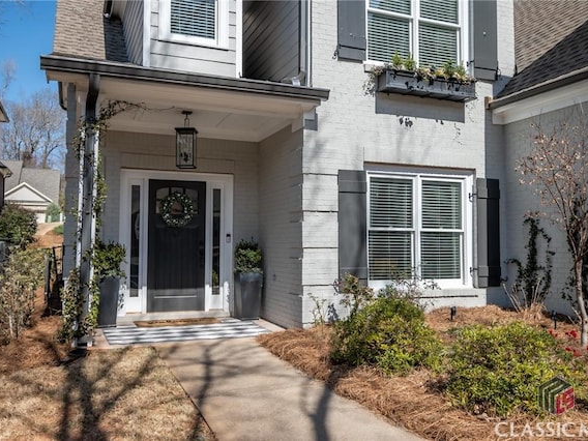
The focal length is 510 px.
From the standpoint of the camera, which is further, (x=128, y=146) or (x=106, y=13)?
(x=106, y=13)

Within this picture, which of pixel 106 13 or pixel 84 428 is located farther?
pixel 106 13

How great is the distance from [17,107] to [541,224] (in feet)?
120

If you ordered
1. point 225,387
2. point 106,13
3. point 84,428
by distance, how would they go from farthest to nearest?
1. point 106,13
2. point 225,387
3. point 84,428

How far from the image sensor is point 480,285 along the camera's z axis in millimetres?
7441

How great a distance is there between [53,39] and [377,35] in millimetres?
4750

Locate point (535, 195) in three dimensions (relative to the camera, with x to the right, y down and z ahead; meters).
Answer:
(3.40, -0.36, 7.19)

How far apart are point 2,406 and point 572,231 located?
581 centimetres

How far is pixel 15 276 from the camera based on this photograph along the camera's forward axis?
5.92 meters

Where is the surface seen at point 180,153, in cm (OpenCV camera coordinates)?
(-159, -94, 715)

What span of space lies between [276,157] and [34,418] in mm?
4820

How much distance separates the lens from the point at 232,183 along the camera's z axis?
8.09 m

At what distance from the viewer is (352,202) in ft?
22.1

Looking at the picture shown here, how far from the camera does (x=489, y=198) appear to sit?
7574mm

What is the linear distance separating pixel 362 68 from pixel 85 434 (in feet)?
18.2

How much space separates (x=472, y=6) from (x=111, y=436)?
745cm

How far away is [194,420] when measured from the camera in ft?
11.8

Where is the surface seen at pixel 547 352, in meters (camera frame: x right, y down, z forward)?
(1.81, 0.94, 3.66)

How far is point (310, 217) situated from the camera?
21.5 ft

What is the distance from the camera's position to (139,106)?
6164 mm

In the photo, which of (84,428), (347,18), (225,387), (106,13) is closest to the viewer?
(84,428)

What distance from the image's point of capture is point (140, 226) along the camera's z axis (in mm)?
7557

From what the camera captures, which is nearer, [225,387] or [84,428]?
[84,428]
